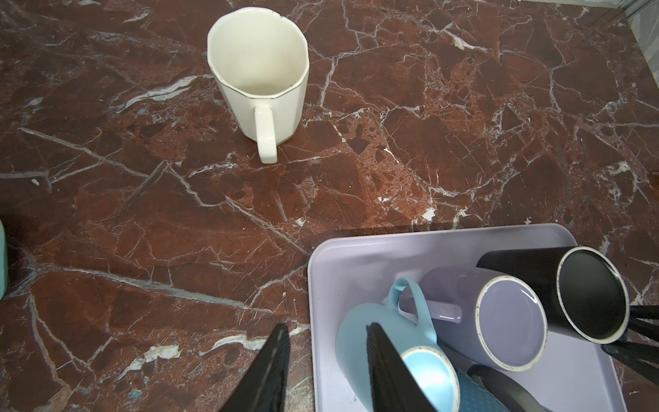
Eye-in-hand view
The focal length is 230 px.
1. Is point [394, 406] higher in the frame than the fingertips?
No.
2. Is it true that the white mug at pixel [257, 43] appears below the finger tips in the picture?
No.
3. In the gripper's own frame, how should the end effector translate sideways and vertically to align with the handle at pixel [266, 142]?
Left: 5 cm / up: 5 cm.
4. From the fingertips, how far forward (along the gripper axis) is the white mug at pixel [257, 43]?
21 cm.
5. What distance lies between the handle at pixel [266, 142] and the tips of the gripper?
15 cm.
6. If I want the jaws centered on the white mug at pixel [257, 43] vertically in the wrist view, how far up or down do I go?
Up: 12 cm.
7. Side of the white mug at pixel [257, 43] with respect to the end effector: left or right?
Left.
